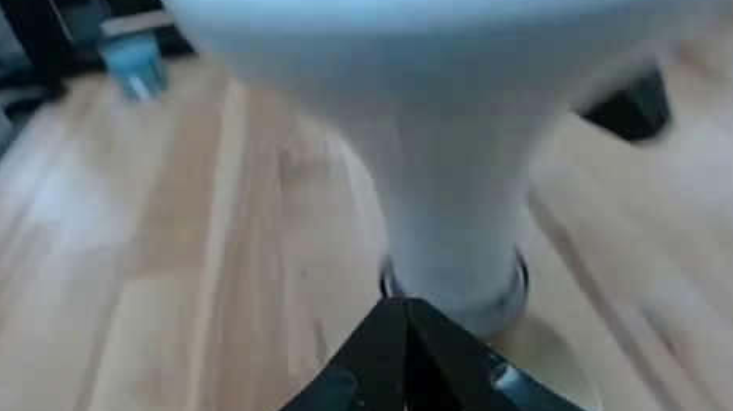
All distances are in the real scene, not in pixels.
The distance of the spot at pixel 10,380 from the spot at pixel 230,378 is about 4.1 inches.
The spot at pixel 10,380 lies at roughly 8.8 inches from the camera.
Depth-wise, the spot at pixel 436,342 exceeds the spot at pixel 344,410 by 0.9 inches.
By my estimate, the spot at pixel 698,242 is 9.4 inches from the camera.
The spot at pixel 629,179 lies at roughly 11.1 inches from the camera.
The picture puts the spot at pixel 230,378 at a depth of 8.3 inches.
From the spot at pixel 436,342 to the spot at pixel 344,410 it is 1.1 inches.
